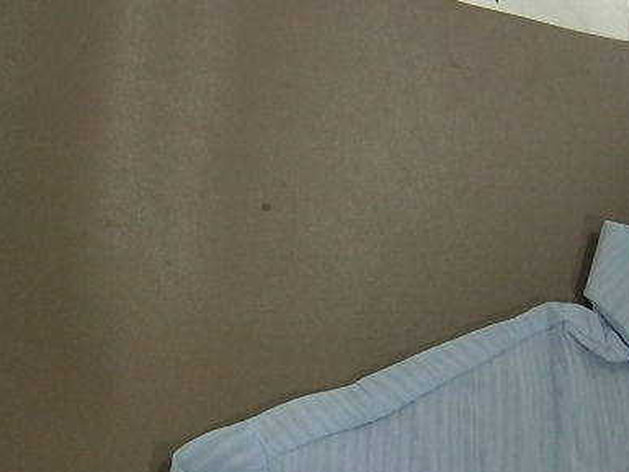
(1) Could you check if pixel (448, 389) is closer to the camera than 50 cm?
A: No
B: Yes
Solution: B
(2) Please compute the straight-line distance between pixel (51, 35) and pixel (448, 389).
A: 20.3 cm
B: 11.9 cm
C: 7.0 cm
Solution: A
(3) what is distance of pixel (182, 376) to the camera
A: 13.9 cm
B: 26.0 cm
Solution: B
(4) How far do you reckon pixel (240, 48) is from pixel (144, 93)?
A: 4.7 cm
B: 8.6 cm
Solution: A
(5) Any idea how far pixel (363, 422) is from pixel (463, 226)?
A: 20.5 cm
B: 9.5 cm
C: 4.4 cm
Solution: B
